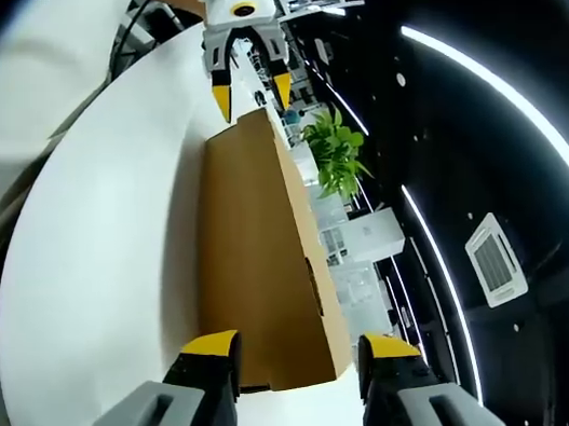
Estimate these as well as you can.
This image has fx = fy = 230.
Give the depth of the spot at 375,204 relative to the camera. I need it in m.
5.077

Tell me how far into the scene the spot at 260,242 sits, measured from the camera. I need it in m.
0.170

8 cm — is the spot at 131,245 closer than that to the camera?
no

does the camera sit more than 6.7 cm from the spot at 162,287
yes

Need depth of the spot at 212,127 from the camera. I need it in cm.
33.2

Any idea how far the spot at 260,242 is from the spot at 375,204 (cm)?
536.3

